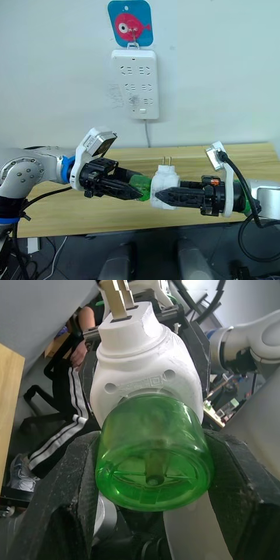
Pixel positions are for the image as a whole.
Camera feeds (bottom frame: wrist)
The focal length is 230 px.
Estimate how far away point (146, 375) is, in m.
0.097
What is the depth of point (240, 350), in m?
0.302
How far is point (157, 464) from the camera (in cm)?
7.8
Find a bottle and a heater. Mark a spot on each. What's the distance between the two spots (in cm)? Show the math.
Bottle: pixel (149, 455), depth ≈ 7.6 cm
Heater: pixel (143, 367), depth ≈ 9.6 cm
Difference across the image ≈ 3.4 cm
Depth difference = 9.6 - 7.6 = 2.0 cm
Total distance = √(difference across the image² + depth difference²) = √(3.4² + 2.0²) = 3.9 cm
